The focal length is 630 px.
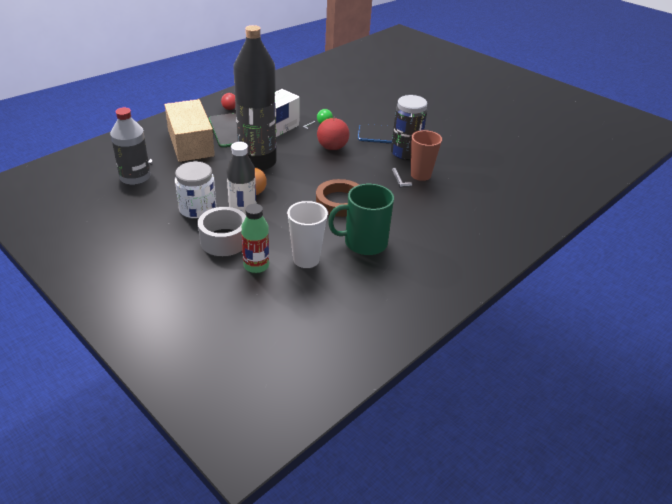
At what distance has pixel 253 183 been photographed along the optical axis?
1.223 metres

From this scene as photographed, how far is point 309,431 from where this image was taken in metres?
0.906

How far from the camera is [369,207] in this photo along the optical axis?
1244 mm

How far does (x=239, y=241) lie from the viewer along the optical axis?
1188mm

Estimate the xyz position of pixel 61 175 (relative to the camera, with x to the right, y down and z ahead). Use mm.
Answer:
(-617, -172, 1375)

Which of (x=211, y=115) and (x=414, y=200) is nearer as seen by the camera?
(x=414, y=200)

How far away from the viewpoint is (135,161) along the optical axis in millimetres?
1329

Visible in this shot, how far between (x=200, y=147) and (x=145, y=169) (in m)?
0.144

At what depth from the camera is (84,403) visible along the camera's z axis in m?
1.929

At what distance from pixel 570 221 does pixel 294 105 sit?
2.261 ft

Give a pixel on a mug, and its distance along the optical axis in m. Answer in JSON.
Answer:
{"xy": [365, 221], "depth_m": 1.165}

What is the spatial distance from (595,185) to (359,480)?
1.008 meters

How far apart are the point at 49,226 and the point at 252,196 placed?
1.369 feet

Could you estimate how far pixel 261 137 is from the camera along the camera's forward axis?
1.373 m

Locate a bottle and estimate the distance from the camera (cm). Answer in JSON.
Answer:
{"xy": [130, 149], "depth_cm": 130.7}

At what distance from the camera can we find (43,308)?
2230 mm

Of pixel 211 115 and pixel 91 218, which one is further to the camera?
pixel 211 115

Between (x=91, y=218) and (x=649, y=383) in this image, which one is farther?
(x=649, y=383)

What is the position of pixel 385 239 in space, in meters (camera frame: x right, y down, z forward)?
(0.094, -0.024, 1.212)
